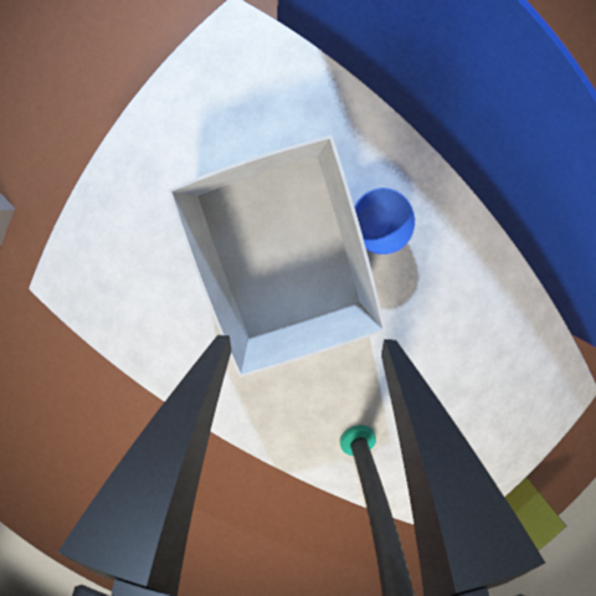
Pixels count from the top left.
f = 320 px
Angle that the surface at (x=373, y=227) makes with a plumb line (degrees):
89
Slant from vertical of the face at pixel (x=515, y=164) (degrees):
0
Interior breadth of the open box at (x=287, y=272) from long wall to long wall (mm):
233
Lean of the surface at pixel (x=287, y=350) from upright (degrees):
0
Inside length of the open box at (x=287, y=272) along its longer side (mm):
294
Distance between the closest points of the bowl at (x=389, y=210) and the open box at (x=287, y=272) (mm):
8
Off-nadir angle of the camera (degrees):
16
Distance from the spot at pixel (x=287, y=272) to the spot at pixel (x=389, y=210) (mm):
229
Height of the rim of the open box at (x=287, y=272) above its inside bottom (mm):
154
